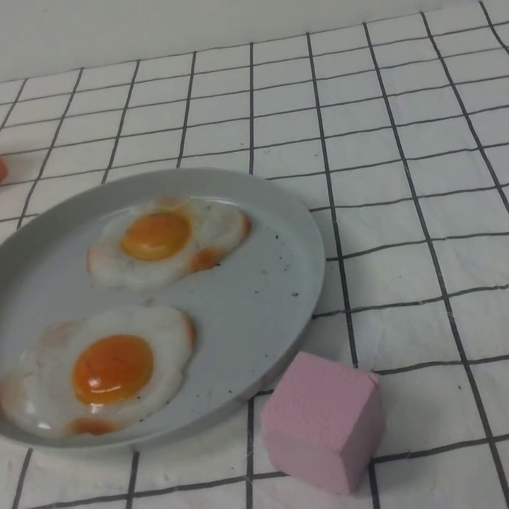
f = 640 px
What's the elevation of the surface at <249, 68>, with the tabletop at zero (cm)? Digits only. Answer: 0.0
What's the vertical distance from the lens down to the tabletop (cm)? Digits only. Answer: 23.0
